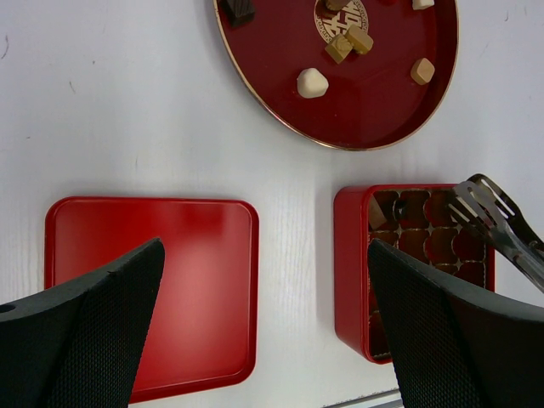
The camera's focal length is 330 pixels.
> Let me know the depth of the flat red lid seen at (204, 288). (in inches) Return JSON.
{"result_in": 12.8}
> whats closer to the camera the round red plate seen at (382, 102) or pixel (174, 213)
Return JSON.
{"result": "pixel (174, 213)"}
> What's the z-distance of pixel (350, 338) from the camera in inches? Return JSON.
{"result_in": 13.9}
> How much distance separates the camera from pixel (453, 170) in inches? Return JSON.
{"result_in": 17.3}
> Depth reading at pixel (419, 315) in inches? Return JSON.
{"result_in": 3.9}
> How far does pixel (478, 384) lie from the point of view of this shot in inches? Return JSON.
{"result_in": 2.9}
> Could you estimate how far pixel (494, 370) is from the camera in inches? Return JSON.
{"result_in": 2.7}
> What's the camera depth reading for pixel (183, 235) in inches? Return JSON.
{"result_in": 12.5}
